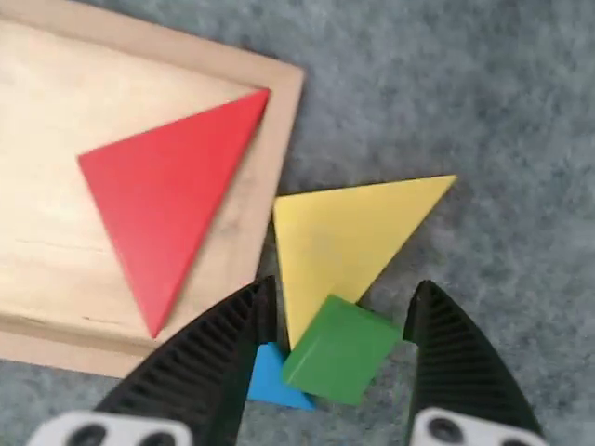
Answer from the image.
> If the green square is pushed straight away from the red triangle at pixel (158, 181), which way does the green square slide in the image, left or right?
right
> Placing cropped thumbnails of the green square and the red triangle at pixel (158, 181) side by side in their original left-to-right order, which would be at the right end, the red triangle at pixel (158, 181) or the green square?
the green square
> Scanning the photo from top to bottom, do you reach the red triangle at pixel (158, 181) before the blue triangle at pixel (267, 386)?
yes
